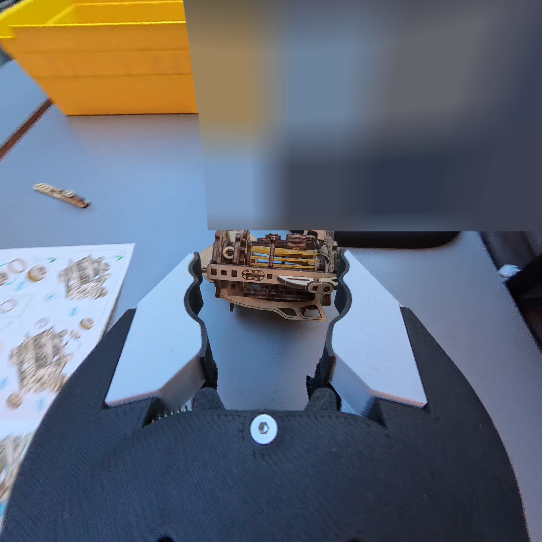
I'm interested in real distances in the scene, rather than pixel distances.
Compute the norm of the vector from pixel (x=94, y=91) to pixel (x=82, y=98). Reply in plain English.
The distance is about 2.8 centimeters.
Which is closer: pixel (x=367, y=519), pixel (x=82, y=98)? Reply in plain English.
That would be pixel (x=367, y=519).
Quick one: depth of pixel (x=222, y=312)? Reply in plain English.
Close to 19.7 centimeters.
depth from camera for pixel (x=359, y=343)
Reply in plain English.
Maybe 7.4 centimeters.
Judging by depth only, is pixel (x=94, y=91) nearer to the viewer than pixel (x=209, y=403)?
No.
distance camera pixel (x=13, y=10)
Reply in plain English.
Pixel (x=13, y=10) sits about 29.3 centimeters away.
